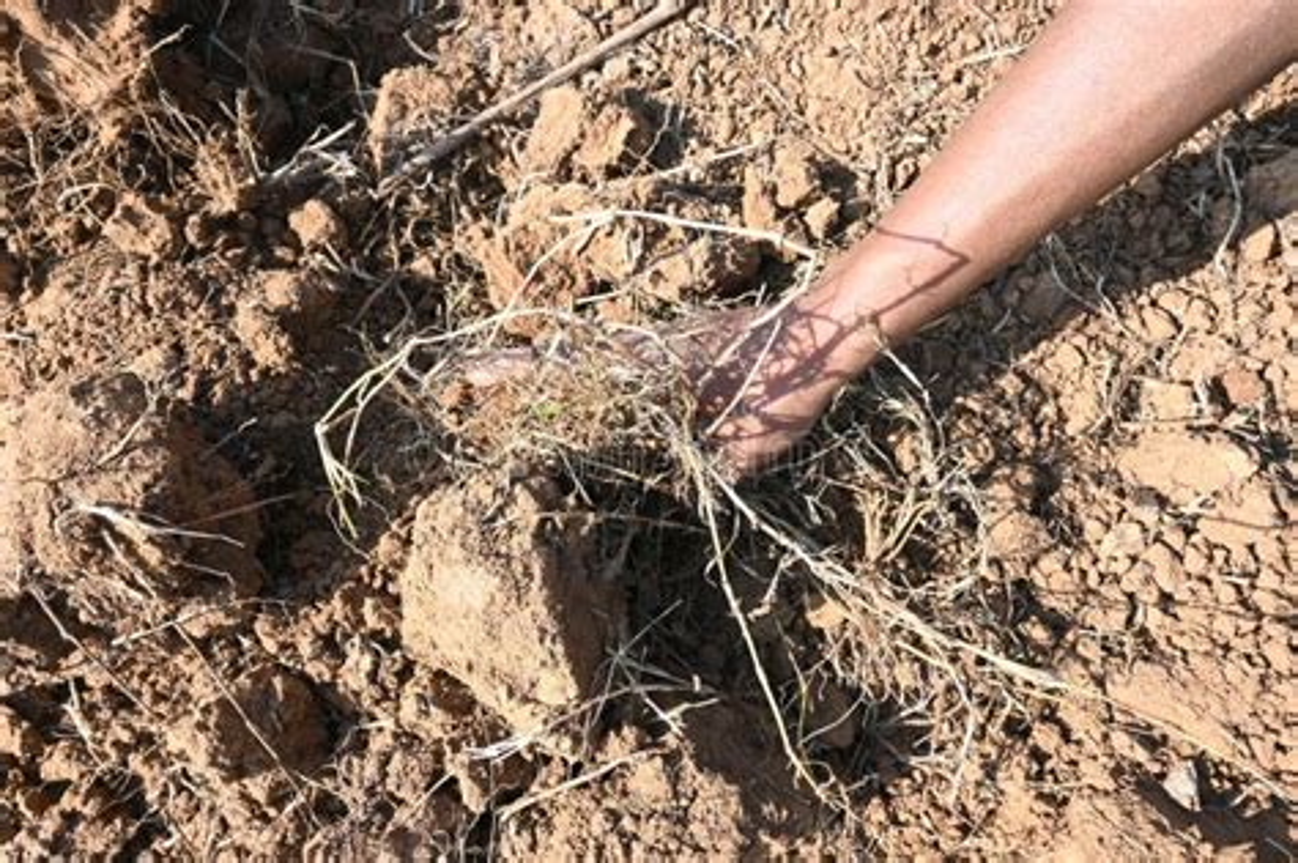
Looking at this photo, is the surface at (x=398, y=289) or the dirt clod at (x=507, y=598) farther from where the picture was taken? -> The surface at (x=398, y=289).
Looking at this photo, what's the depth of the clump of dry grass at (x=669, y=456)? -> ~30.6 in.
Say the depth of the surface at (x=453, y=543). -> ~28.6 in.
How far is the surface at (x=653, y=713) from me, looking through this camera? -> ~29.6 in.
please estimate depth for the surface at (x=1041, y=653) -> ~30.2 in.
